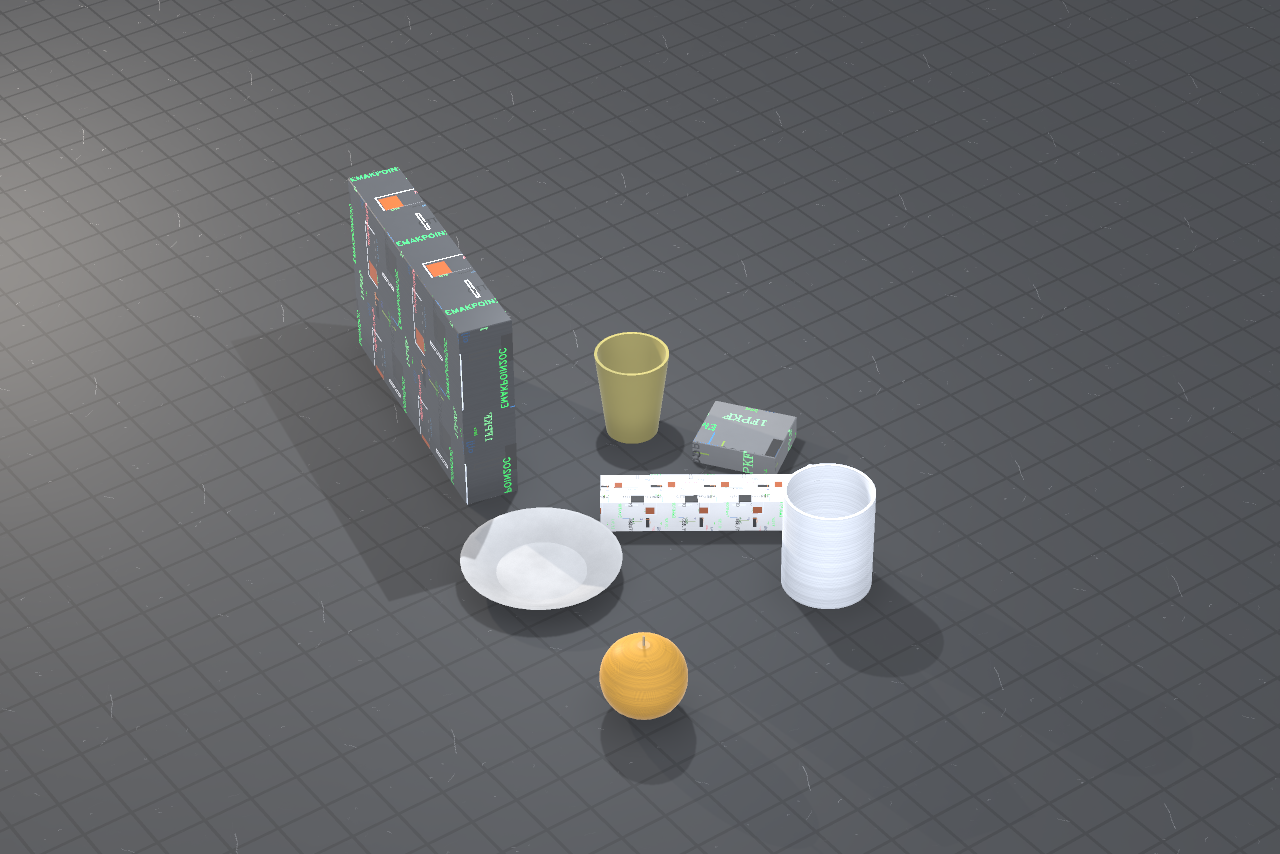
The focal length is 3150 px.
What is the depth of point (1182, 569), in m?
3.053
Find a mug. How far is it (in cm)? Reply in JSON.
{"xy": [828, 535], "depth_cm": 295.4}
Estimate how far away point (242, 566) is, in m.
3.063
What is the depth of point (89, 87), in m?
3.798
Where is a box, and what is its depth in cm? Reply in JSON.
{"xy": [434, 334], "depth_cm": 309.1}
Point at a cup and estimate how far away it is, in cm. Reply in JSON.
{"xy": [631, 384], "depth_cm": 316.3}
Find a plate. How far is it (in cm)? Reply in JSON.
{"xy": [541, 558], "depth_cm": 306.5}
